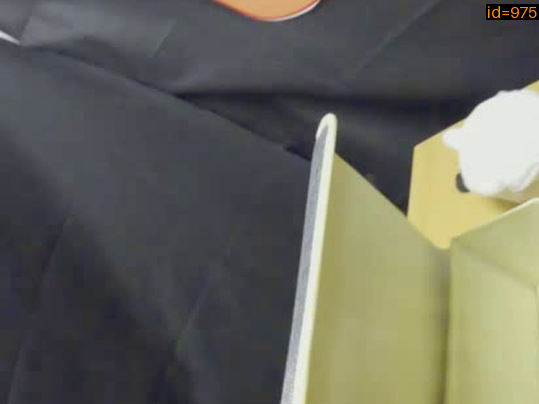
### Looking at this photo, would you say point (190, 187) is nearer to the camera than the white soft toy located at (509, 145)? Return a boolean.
False

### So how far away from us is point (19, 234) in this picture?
796mm.

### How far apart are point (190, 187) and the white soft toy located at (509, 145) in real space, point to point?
661mm.

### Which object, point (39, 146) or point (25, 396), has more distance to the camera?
Point (39, 146).

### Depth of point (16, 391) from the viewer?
698mm.

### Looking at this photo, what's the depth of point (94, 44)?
878mm.

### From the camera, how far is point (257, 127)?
1009mm.

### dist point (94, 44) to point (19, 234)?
523mm.

